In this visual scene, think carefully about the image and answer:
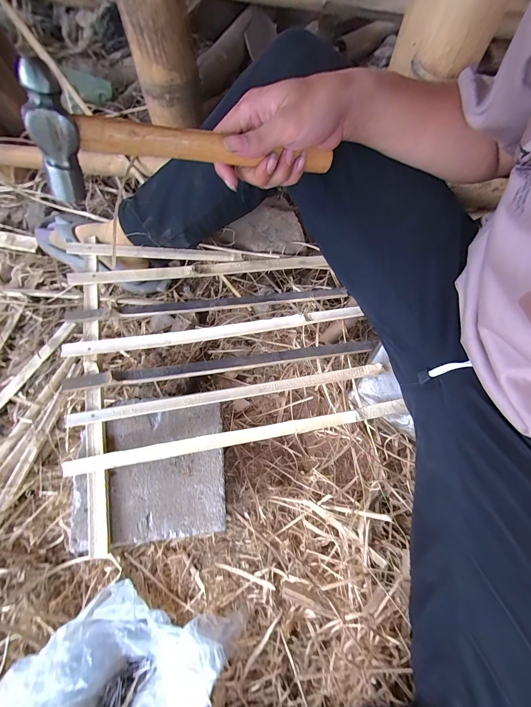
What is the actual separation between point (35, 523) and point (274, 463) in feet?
1.244

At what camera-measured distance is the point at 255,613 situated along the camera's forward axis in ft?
1.361

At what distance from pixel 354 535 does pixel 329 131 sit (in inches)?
20.41

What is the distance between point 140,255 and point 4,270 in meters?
0.321

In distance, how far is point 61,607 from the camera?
397 millimetres

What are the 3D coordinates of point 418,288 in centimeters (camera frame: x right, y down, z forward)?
(19.7, -8.4, 35.9)

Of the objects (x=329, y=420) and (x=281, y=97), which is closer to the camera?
(x=281, y=97)

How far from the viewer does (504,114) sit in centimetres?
23.9

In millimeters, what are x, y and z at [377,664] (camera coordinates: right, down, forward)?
(139, 388, 347)

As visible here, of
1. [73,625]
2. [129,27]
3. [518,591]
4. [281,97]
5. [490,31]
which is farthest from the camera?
[129,27]

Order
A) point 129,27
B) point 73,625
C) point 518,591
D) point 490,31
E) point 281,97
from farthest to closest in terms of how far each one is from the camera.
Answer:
point 129,27 > point 73,625 > point 490,31 > point 518,591 > point 281,97

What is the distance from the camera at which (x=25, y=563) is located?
0.404 meters

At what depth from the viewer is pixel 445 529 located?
30.4 centimetres

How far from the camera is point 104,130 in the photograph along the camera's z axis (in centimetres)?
20.2

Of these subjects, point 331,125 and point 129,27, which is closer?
point 331,125

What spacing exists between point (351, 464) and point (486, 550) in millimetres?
239

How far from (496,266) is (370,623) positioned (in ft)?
1.496

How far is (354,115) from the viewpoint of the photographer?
0.873 feet

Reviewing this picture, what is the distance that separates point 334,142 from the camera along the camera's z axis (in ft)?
0.932

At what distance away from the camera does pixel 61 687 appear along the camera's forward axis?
1.094 ft

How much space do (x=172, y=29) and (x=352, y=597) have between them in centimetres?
84.9

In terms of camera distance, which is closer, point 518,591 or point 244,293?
point 518,591

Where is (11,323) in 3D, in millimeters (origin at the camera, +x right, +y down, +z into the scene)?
(-489, -58, 535)
